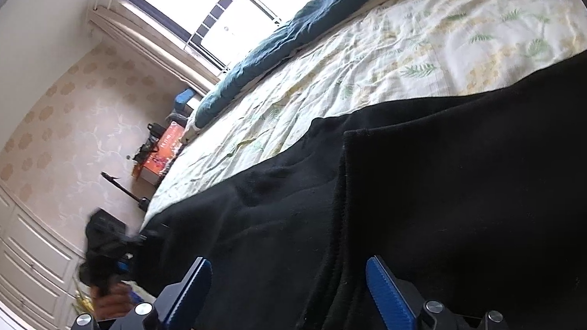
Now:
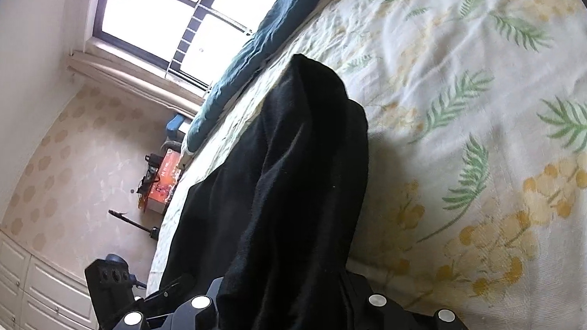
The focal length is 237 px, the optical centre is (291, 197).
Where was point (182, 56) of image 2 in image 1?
[205, 30]
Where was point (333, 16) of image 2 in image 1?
[380, 20]
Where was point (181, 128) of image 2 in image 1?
[190, 103]
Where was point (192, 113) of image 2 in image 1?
[203, 90]
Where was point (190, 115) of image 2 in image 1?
[201, 91]
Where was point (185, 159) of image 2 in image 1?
[189, 134]
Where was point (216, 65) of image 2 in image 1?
[238, 47]
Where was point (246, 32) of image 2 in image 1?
[276, 20]
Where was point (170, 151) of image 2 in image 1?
[174, 124]
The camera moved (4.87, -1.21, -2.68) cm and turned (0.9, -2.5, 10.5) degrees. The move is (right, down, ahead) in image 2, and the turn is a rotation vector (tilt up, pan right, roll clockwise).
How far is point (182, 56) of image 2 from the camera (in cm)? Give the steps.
Same point in image 1: (205, 30)
Lens distortion: too large to triangulate
Depth by eye ≈ 171.2 cm
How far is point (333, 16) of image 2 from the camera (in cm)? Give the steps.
Same point in image 1: (380, 20)
Lens distortion: too large to triangulate
Depth by eye ≈ 42.0 cm
